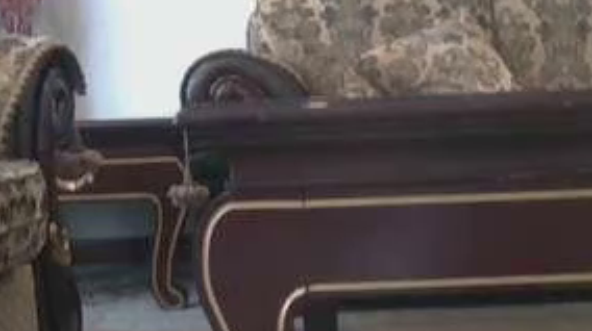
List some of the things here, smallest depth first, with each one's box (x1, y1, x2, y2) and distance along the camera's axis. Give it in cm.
wooden side table: [60, 119, 186, 310]; 210.0 cm
patterned cushion: [356, 19, 517, 96]; 237.0 cm

